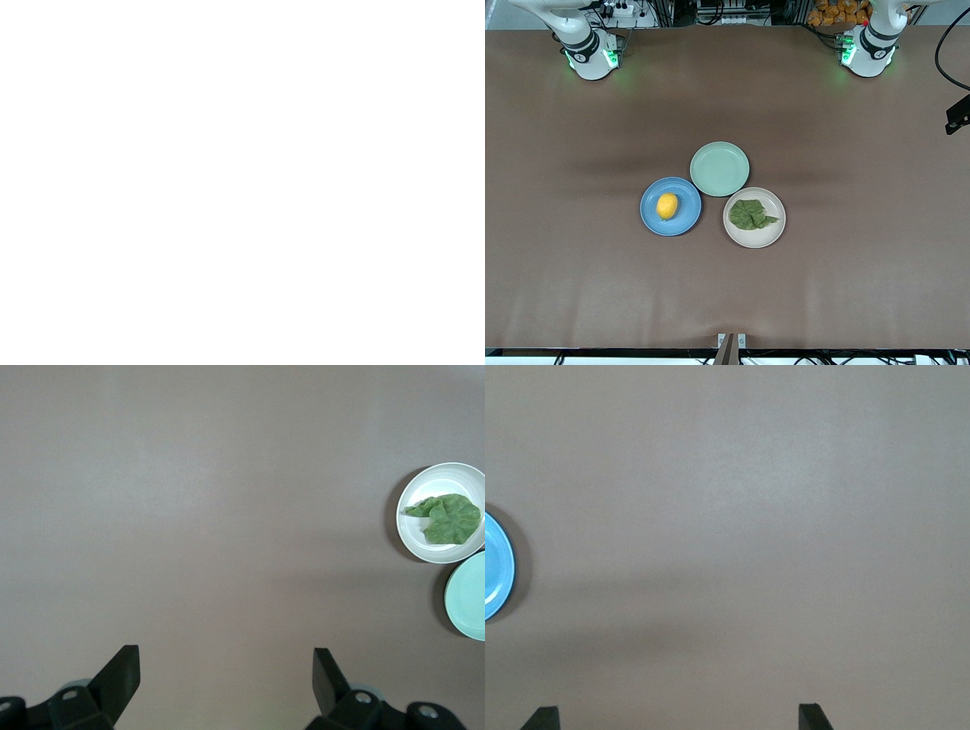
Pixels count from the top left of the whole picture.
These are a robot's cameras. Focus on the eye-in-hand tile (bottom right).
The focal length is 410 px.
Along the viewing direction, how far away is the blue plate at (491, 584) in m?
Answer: 0.602 meters
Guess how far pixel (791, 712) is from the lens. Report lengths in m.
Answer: 0.650 meters
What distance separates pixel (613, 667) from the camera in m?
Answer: 0.630 meters
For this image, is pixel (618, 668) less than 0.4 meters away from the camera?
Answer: no
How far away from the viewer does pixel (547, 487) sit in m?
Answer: 0.604 meters
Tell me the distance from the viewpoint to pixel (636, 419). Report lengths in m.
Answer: 0.602 meters
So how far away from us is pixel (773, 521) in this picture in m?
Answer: 0.624 meters
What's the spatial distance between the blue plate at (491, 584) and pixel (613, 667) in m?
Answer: 0.228 meters
